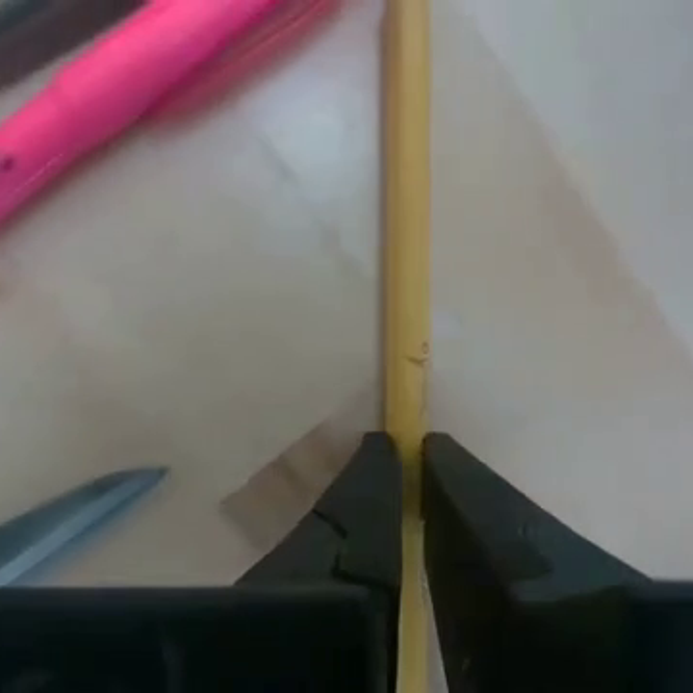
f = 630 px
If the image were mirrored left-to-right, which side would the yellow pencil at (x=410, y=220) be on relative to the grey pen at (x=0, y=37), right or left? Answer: left
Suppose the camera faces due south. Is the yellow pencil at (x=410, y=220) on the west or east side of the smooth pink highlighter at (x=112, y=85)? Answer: west
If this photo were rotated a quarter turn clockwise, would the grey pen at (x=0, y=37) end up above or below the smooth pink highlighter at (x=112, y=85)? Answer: above
